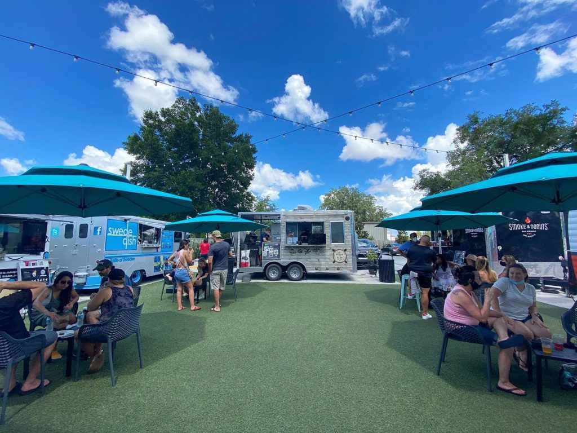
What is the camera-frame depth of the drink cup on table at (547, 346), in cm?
246.3
